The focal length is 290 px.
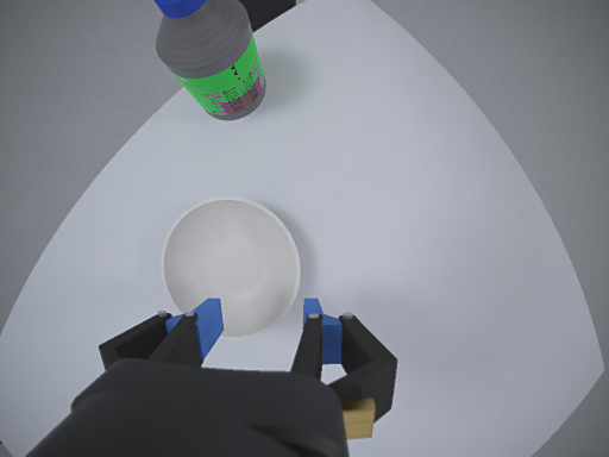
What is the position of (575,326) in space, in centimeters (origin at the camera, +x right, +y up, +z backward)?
(36.5, -13.2, -25.7)

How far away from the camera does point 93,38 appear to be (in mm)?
950

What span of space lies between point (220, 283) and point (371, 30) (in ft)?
0.975

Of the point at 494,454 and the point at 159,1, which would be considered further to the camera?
the point at 494,454

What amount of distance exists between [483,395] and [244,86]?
0.402 m

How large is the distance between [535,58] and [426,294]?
5.050 feet

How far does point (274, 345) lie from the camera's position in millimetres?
256

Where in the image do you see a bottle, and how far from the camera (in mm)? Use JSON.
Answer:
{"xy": [212, 55], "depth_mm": 150}

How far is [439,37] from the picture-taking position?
95.1cm

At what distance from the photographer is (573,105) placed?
0.952m

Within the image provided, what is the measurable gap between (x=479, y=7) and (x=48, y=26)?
238.5 centimetres

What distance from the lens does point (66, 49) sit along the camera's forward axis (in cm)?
95.0

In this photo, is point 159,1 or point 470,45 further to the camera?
point 470,45

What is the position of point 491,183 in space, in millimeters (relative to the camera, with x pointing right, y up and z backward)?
(192, 46, -255)

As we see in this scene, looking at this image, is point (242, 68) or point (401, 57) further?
point (401, 57)

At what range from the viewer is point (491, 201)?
25.5 centimetres

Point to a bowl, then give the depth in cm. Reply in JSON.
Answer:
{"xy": [232, 264], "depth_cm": 25.2}

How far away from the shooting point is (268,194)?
0.255 meters

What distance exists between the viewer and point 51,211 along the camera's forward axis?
95.8 centimetres
